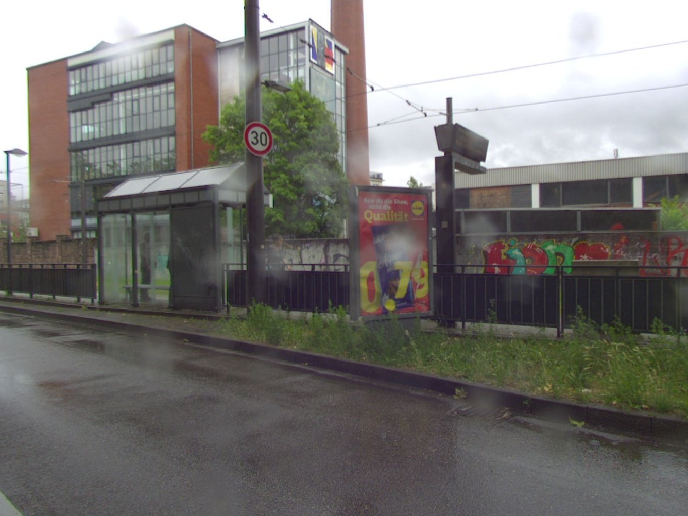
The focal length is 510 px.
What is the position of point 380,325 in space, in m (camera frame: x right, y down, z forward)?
(0.51, 0.89, 6.99)

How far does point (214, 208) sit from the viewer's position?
1061 cm

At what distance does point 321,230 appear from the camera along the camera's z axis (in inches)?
1343

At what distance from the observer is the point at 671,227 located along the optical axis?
16.1m

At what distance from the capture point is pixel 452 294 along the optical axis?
25.8ft

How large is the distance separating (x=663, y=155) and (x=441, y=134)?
16583mm

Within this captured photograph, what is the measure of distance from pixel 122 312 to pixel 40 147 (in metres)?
42.0

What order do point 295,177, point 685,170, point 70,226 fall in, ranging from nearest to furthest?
1. point 685,170
2. point 295,177
3. point 70,226

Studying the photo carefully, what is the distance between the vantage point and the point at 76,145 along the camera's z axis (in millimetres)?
44399

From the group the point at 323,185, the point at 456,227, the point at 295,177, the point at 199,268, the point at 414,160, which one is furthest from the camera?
the point at 295,177

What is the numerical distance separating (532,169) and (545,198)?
1361 millimetres

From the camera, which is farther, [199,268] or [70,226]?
[70,226]

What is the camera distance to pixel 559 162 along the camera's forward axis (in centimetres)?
2197

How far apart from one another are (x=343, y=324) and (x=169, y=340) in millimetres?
3875

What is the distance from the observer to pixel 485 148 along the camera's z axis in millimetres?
9094

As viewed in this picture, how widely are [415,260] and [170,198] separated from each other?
6.28 meters

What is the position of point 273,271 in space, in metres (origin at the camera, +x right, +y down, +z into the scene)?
(-1.54, 0.28, 11.42)

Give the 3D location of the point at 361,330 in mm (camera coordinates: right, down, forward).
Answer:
(295, 1144, 8357)

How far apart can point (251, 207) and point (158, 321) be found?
3284mm

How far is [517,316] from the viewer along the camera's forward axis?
734 cm

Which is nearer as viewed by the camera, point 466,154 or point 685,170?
point 466,154

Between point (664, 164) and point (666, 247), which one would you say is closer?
point (666, 247)

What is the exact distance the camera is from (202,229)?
10.8 meters
